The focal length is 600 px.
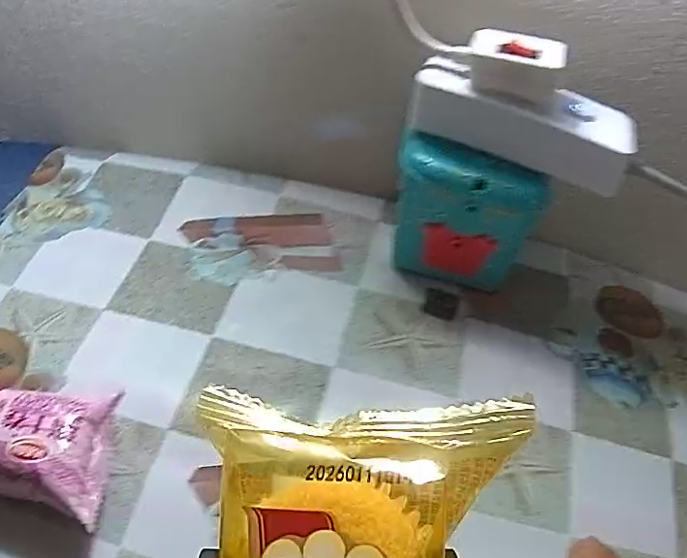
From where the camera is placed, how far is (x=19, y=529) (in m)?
0.218

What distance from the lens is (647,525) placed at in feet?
0.841

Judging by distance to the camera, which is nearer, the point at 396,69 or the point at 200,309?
the point at 200,309

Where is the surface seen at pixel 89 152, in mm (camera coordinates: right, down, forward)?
(-186, -102, 414)

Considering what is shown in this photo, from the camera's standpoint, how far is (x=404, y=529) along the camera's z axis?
97mm

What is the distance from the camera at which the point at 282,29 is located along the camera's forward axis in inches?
13.46

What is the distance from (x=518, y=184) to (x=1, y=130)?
1.292 ft

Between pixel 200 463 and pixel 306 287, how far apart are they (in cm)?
12.4

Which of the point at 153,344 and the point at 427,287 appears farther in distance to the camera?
the point at 427,287

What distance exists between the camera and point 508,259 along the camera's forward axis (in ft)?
1.097

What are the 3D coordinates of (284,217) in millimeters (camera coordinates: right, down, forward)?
(-37, -40, 380)

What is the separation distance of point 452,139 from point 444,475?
229 mm

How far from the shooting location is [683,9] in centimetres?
27.2

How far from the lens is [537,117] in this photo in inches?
10.91

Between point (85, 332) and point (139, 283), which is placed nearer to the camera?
point (85, 332)

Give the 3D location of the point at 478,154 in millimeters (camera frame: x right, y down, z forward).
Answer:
(70, -68, 305)

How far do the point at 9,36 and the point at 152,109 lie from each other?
132 mm

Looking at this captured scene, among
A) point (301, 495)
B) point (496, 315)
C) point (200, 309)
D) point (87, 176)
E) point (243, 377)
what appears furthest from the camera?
point (87, 176)

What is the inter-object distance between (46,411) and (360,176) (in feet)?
0.827

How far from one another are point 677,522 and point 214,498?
9.36 inches

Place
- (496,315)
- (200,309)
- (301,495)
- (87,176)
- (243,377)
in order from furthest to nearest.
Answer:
(87,176) → (496,315) → (200,309) → (243,377) → (301,495)

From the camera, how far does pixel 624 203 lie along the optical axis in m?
0.366

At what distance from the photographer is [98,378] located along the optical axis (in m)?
0.279
